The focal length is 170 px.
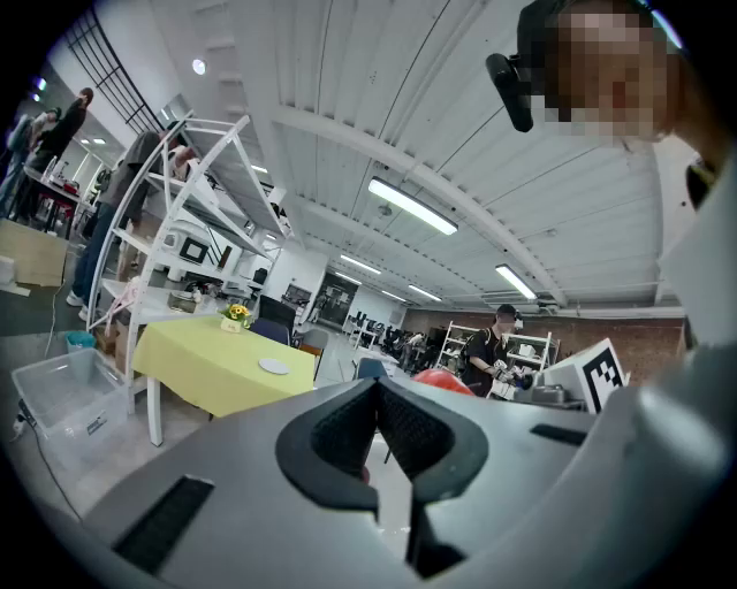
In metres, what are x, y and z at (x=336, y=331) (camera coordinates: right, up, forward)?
(-1.163, -1.330, 5.770)

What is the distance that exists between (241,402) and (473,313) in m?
5.206

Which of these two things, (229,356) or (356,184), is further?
(356,184)

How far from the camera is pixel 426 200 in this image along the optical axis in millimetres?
2167

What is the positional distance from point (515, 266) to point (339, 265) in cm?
486.1

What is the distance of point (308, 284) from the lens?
5.884 metres

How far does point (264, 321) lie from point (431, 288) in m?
4.597

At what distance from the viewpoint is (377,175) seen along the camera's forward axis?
2.052 m

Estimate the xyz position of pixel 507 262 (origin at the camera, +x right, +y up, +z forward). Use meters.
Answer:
(2.426, 0.537, 2.624)

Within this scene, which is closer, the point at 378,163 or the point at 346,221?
the point at 378,163

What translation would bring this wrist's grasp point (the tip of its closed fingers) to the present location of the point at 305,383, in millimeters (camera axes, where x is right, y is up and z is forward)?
(-316, -377, 630)

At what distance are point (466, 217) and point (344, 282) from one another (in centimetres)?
438.4

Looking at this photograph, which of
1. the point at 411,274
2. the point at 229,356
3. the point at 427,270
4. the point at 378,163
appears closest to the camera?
the point at 229,356

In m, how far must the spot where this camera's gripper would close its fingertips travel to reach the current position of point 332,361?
3.828

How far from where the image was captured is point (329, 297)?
18.889ft

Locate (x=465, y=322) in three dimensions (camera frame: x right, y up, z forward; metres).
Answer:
(2.648, -0.837, 4.491)

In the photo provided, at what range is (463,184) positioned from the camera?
1.653m

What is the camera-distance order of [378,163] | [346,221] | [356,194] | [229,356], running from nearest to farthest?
1. [229,356]
2. [378,163]
3. [356,194]
4. [346,221]

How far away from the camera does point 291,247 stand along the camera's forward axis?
225.15 inches

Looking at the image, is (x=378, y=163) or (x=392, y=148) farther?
(x=378, y=163)

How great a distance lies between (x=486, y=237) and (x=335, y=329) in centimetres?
503.0

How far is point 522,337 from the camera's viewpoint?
2926 mm

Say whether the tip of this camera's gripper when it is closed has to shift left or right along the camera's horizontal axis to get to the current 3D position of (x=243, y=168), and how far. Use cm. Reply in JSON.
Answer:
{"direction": "left", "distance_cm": 98.9}

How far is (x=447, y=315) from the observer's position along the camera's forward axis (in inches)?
198.64

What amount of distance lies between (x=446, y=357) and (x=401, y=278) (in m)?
2.665

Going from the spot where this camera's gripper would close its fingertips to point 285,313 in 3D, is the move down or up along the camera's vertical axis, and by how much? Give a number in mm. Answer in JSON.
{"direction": "down", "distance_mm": 166}

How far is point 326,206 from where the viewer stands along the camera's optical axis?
3.262m
